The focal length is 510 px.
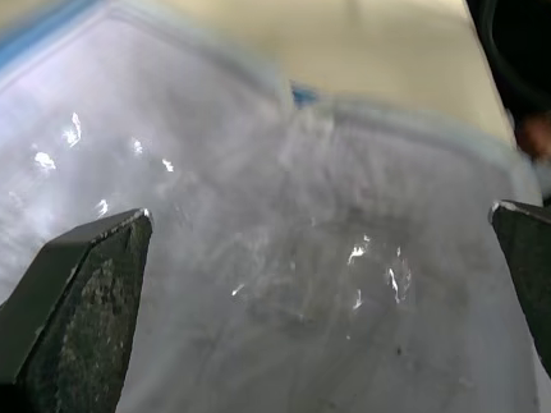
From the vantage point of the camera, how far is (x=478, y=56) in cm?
26.2

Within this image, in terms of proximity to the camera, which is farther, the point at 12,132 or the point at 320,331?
the point at 12,132

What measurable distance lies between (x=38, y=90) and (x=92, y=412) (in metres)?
0.132

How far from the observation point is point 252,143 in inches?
6.68

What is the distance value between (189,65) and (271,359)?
12.7 centimetres

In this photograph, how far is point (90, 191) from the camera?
0.144 meters

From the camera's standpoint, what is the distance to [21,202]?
13.7 cm

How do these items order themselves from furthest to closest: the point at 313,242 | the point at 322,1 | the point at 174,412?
the point at 322,1, the point at 313,242, the point at 174,412

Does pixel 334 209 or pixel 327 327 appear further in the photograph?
pixel 334 209

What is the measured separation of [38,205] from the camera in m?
0.137

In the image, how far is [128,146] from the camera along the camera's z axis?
0.522 ft

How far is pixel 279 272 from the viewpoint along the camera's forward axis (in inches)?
5.29

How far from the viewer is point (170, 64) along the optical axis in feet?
0.648

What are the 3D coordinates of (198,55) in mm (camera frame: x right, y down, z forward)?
(-32, -63, 206)

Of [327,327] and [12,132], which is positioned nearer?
[327,327]

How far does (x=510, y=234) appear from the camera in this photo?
97 mm

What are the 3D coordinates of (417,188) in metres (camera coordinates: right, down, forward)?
(0.047, -0.006, 0.167)

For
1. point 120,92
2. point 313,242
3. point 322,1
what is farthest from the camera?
point 322,1

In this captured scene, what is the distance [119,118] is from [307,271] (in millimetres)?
84

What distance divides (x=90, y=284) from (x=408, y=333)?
0.085 m

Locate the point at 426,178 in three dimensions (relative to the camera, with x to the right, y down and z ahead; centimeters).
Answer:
(5.1, -1.0, 17.1)

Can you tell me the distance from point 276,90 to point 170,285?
9.7 cm

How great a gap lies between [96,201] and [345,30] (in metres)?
0.173
